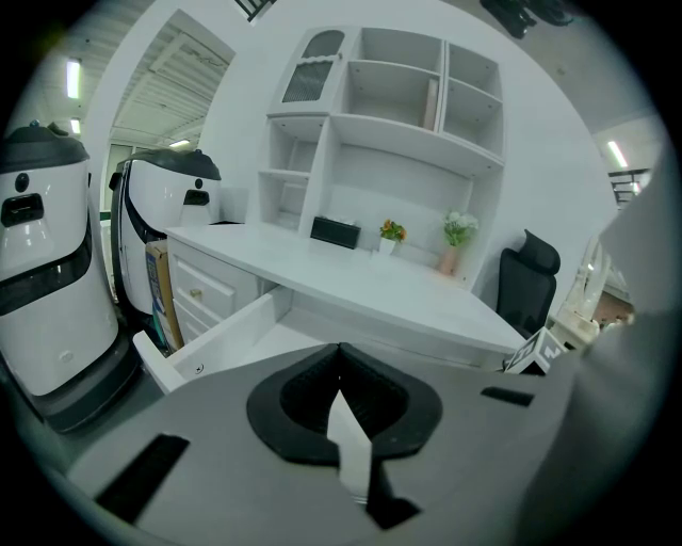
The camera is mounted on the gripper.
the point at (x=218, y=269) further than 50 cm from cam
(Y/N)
N
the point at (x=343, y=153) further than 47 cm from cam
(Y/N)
Y
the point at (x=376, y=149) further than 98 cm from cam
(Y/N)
N
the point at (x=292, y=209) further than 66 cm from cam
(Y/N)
Y
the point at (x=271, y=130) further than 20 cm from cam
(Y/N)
Y
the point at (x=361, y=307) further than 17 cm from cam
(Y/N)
Y
